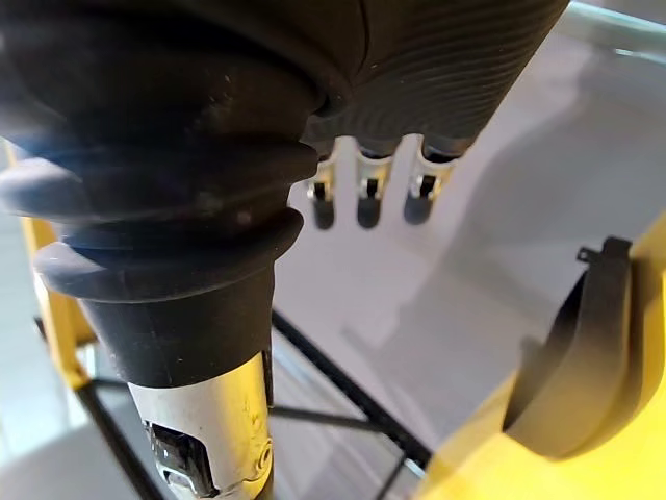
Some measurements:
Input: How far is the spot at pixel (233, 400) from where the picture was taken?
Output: The camera is 7.4 cm from the spot at pixel (233, 400).
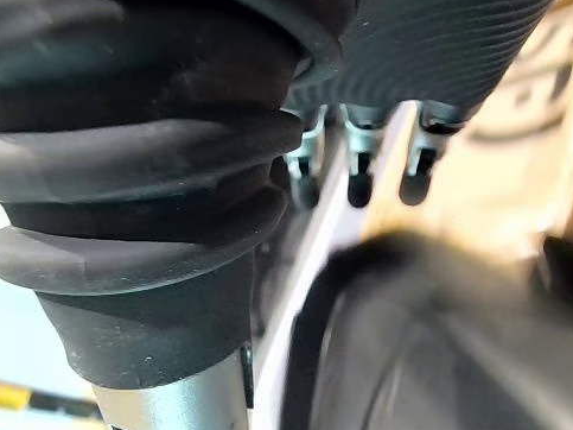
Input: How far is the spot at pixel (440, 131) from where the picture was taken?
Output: The camera is 11.8 cm from the spot at pixel (440, 131).
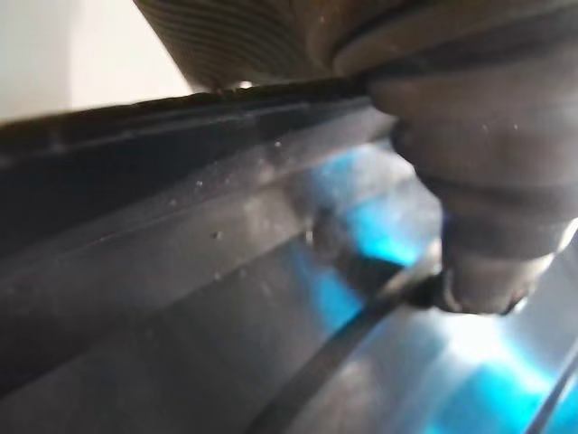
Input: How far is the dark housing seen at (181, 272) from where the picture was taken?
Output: The camera is 11.3 cm from the dark housing seen at (181, 272).
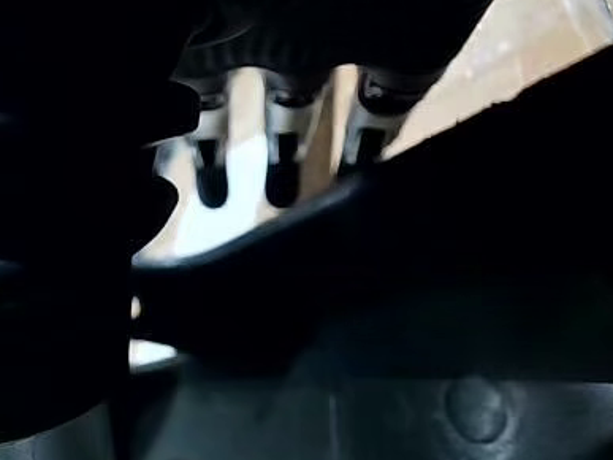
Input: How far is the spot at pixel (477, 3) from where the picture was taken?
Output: The camera is 8.7 cm from the spot at pixel (477, 3).
